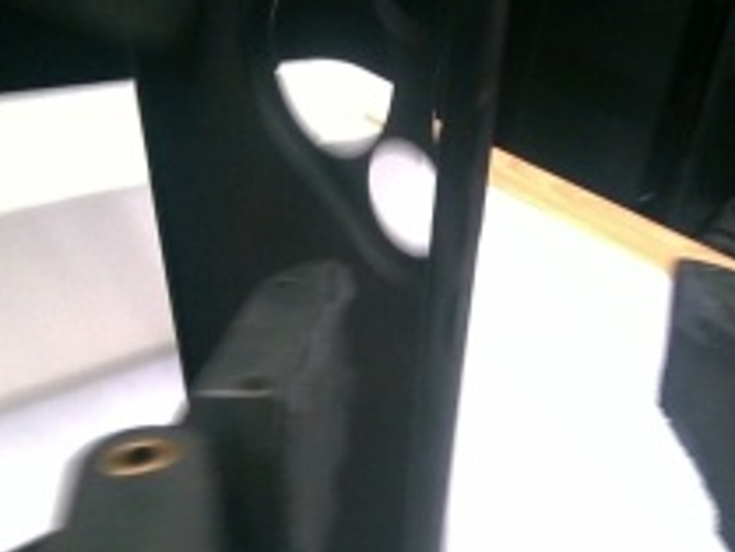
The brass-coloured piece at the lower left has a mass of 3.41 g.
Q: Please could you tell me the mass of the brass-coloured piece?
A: Its mass is 3.41 g.
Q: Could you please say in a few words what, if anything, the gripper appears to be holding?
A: Nothing that can be seen
Q: In this photo, does the spot at pixel (617, 124) lie less than 1100 mm from the point the shot was taken from? (Y/N)
A: N
Q: Can you tell if the spot seen at (311, 202) is more than 320 mm away from the camera? (Y/N)
A: N
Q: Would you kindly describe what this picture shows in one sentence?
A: A blurry close-up shows black parts, one with rounded openings and another with a brass-coloured ring, in front of bright white areas and a strip that looks like light wood.
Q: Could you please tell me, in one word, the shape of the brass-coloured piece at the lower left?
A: Round
